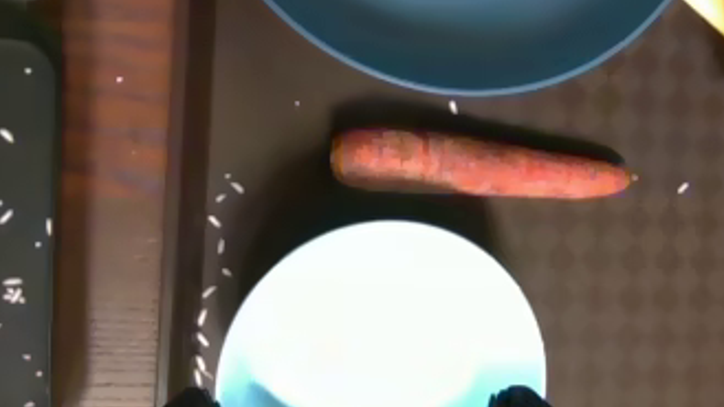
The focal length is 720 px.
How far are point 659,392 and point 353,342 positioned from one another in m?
0.144

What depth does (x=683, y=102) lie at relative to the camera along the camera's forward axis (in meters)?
0.322

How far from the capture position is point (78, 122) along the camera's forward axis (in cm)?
27.4

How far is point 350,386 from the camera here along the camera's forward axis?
0.976 feet

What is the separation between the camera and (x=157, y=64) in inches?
10.93

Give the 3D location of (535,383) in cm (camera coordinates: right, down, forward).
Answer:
(6.4, 6.6, 26.7)

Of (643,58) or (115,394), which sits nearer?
(115,394)

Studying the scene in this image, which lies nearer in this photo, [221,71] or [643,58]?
[221,71]

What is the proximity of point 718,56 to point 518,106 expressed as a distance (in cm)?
10.0

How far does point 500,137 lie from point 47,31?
7.38 inches

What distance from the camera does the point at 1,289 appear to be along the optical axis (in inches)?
10.65

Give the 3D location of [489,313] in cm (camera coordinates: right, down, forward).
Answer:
(5.0, 4.3, 28.3)

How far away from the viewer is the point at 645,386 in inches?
12.86

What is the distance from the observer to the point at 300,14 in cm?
25.0

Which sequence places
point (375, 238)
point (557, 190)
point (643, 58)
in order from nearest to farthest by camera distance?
point (375, 238) → point (557, 190) → point (643, 58)

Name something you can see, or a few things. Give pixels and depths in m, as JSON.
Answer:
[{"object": "bowl", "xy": [377, 370], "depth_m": 0.299}]

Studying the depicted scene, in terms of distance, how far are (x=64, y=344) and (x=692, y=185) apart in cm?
27.6

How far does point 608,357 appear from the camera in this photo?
322 millimetres
